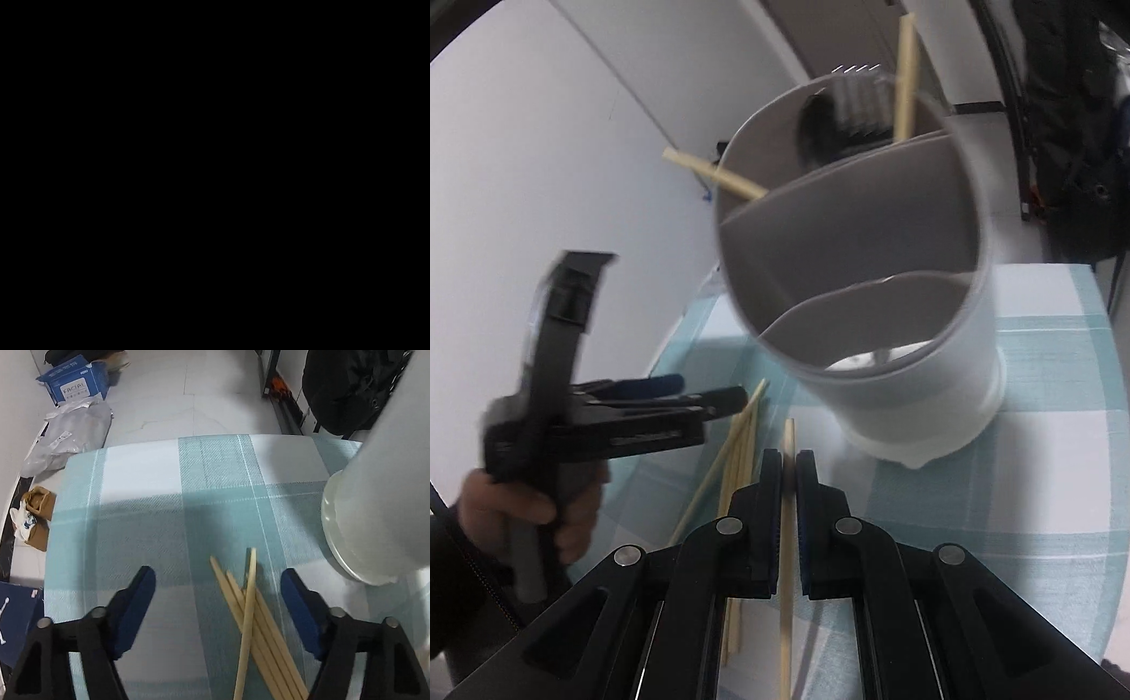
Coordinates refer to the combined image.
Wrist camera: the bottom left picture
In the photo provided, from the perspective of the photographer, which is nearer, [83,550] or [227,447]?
[83,550]

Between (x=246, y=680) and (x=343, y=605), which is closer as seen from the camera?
(x=246, y=680)

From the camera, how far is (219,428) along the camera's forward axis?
784 mm

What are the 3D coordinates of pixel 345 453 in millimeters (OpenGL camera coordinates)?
(153, 82, -197)

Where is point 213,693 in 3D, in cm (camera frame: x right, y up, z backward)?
(-0.2, -12.0, -11.1)

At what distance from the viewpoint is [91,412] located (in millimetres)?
667

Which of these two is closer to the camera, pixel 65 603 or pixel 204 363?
pixel 65 603

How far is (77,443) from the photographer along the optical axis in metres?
0.57

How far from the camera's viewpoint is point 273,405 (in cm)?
85.8

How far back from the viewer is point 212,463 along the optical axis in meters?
0.18

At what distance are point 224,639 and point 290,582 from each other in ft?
0.22

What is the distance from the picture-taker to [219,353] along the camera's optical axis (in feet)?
3.75

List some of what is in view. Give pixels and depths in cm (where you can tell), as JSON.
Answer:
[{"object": "black coat", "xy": [354, 364]}, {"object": "teal checked tablecloth", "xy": [182, 508], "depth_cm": 16.2}, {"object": "blue box", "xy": [73, 380], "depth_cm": 65.8}, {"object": "Jordan shoebox", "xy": [2, 622]}, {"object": "grey divided utensil holder", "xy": [401, 498]}]

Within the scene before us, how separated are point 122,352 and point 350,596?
64.78 inches

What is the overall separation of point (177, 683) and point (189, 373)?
1333 mm

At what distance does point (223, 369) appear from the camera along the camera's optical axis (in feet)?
3.33

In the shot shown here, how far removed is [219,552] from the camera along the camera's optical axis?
151 millimetres

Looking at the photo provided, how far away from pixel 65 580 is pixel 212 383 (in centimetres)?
114.4
